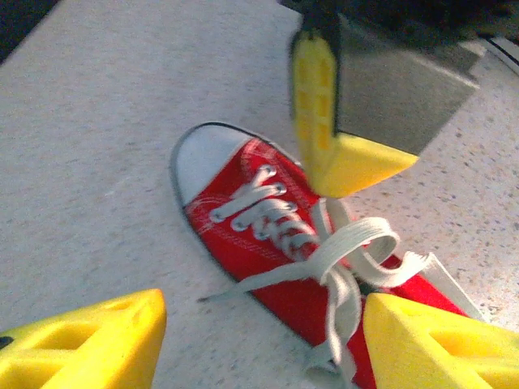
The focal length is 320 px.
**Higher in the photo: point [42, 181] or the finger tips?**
Point [42, 181] is higher in the photo.

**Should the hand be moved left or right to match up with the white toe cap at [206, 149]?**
Left, that's it.

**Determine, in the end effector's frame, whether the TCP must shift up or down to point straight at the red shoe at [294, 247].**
The gripper should go down.

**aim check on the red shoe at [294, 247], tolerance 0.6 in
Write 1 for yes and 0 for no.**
0

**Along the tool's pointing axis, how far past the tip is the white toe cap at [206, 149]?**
14.2 cm along the approach axis.

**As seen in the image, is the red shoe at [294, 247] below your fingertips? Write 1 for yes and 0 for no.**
0.

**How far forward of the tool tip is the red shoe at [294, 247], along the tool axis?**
7.0 cm or so.

